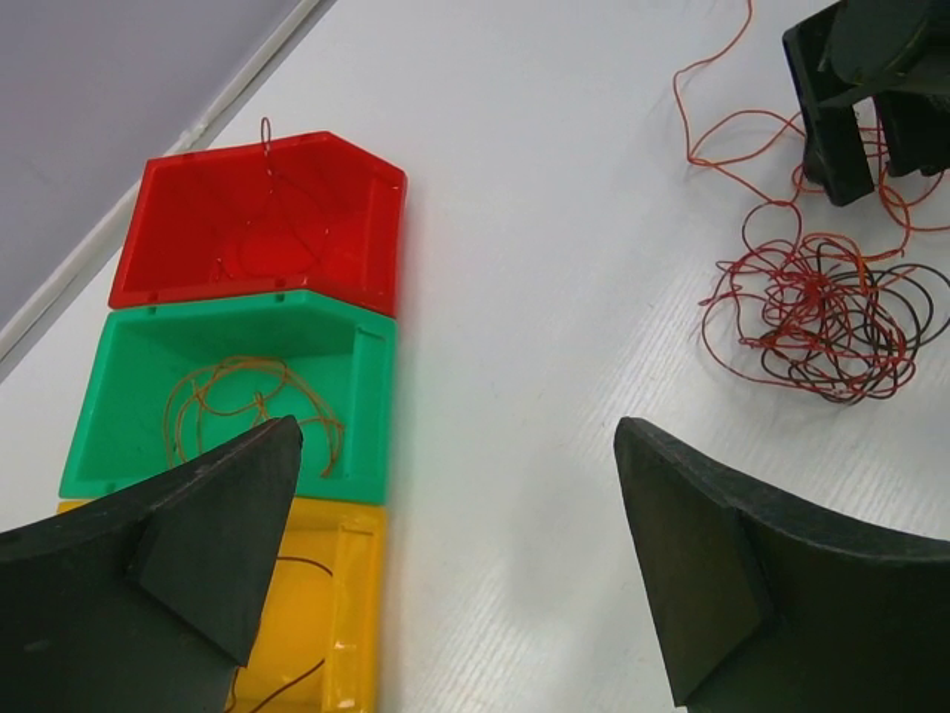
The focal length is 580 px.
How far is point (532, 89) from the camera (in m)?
0.467
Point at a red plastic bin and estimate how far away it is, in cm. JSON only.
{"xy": [299, 211], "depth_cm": 44.7}
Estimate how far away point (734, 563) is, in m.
0.081
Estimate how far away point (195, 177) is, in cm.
41.6
